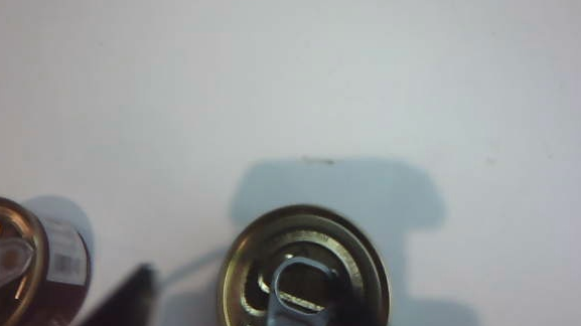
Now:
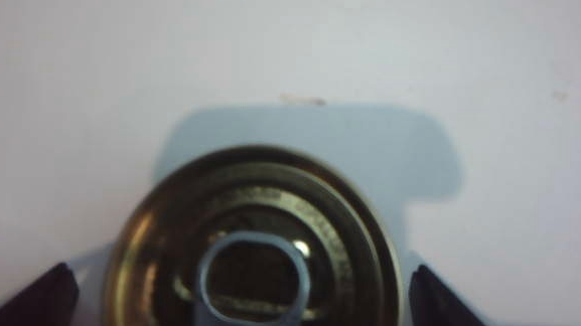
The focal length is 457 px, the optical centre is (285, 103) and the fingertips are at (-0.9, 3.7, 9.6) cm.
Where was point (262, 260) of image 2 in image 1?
[311, 276]
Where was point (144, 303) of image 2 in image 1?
[240, 288]
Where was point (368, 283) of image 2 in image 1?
[372, 296]
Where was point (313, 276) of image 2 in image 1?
[341, 289]
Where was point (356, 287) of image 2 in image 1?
[365, 298]
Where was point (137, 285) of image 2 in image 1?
[237, 276]
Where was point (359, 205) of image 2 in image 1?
[372, 251]
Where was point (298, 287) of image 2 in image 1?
[330, 296]
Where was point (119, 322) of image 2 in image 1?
[225, 298]
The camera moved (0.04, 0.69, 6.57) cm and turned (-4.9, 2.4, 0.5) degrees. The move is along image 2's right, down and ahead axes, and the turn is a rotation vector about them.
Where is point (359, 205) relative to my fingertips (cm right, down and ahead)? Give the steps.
Match in image 1: (372, 251)
Lens distortion: small
With the camera's turn undone = (372, 251) rotated by (4.9, -2.4, -0.5) degrees = (352, 207)
Shift in x = 352 - 359 = -7 px, too small to triangulate
Depth: about 8.7 cm
Right of the camera = (x - centre x) * depth / focal length = (359 - 285) * 8.7 / 457 = 1.4 cm
Down from the camera = (y - centre y) * depth / focal length = (205 - 103) * 8.7 / 457 = 1.9 cm
Offset = (right, down, depth) - fingertips = (1.4, 1.9, 8.7) - (-0.9, 3.7, 9.6) = (2.3, -1.8, -0.9) cm
Would closing now pinch that exact spot? no
